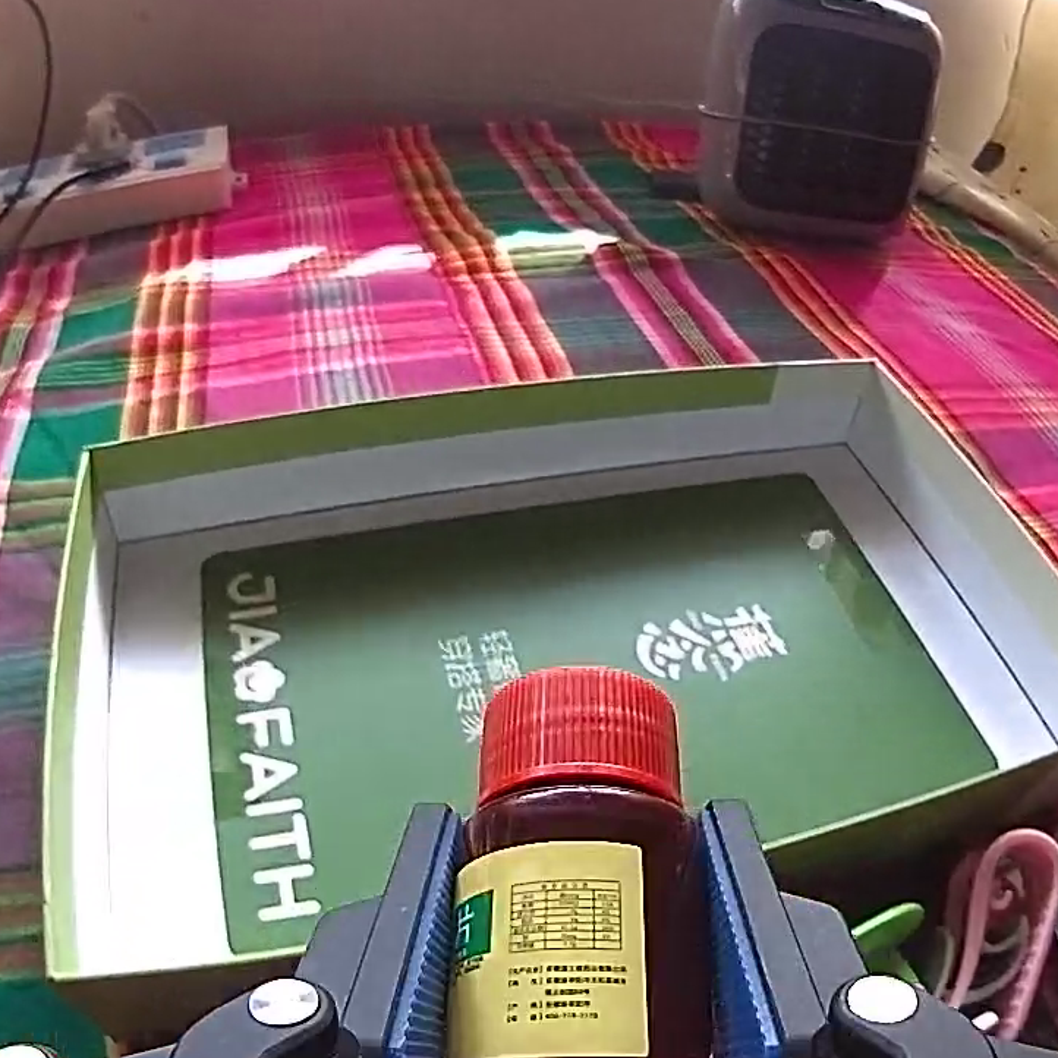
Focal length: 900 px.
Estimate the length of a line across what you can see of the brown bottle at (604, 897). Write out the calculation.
Real span: about 2.8 cm
Edges: (458, 901), (702, 896)
Span in pixels = sqrt((702 - 458)^2 + (901 - 896)^2) = 244 px
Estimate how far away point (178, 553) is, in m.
0.237
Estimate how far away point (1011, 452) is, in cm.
31.8
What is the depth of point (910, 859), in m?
0.189
